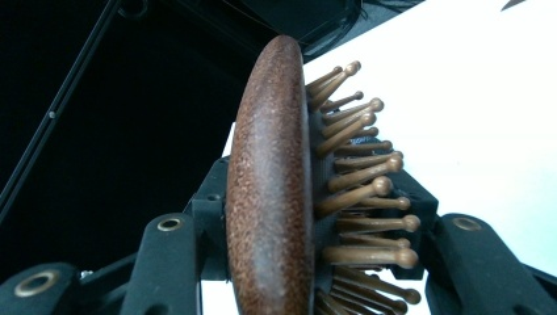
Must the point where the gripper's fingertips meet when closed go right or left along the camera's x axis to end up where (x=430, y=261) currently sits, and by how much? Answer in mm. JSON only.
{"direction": "right", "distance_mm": 30}

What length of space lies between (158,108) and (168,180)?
0.34 m

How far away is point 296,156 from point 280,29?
1.80m

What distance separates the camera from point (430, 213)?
75 millimetres

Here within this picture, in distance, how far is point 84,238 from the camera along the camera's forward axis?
3.547 ft

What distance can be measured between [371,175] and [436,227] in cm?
2.1

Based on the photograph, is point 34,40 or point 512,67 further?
point 34,40

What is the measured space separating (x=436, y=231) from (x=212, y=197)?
0.195 feet

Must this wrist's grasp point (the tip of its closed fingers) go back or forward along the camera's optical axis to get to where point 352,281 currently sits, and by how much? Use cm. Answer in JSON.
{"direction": "back", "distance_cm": 3.9}

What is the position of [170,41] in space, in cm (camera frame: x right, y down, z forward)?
(-51.9, -55.7, 136.8)

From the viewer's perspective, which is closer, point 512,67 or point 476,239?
point 476,239

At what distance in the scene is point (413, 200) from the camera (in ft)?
0.25

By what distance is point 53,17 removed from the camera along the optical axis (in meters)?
1.07

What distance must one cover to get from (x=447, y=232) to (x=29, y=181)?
1290mm

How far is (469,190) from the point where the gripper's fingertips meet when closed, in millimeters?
189

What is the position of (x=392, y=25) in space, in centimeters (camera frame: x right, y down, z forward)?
(16.1, -18.6, 40.1)

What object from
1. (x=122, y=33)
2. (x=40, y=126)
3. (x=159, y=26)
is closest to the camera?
(x=40, y=126)

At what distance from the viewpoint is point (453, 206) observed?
9.24 inches

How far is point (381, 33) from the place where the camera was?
0.41 meters

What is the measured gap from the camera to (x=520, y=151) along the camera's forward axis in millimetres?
213

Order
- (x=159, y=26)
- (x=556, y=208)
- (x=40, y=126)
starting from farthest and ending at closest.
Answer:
(x=159, y=26)
(x=40, y=126)
(x=556, y=208)

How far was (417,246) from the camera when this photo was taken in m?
0.08

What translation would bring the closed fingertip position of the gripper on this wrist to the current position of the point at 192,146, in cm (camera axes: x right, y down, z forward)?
(-42.9, -5.9, 129.1)

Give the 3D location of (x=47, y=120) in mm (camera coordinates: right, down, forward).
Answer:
(-828, -133, 1020)

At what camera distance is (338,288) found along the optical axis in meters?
0.07

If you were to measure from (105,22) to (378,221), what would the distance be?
144.1 centimetres
